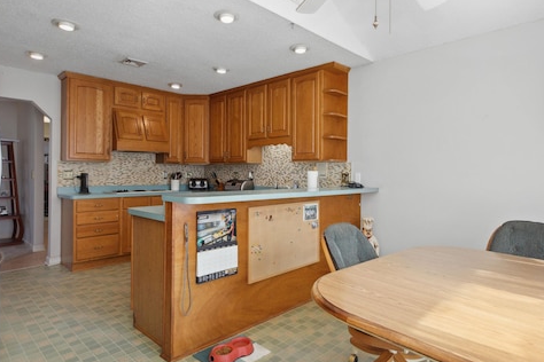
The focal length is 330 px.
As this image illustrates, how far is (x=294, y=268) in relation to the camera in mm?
2948

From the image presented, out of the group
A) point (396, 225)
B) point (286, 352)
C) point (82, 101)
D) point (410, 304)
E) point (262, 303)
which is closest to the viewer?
point (410, 304)

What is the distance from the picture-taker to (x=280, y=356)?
2.20 meters

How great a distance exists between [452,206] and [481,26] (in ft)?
5.36

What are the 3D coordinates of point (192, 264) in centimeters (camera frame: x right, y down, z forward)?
(-53, 56, 221)

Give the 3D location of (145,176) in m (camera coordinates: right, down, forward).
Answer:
(-2.03, -0.07, 5.29)

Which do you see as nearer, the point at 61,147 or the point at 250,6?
the point at 250,6

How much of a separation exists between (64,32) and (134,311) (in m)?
2.52

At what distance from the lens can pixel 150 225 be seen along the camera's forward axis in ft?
7.81

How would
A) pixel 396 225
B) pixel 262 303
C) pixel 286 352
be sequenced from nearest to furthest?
1. pixel 286 352
2. pixel 262 303
3. pixel 396 225

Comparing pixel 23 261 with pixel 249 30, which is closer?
pixel 249 30

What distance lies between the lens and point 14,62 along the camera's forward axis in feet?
12.5

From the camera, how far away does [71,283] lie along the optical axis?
3.62 meters

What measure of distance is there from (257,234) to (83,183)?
304cm

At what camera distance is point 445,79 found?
3.13m

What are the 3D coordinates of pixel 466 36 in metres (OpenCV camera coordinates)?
(1.80, -1.34, 2.96)

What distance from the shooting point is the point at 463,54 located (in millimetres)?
3009

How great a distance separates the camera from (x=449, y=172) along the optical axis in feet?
10.2

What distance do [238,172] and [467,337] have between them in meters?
4.64

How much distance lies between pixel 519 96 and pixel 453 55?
2.31 ft

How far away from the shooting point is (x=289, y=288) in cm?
295

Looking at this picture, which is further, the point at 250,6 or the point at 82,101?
the point at 82,101

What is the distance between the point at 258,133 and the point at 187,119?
4.86 feet
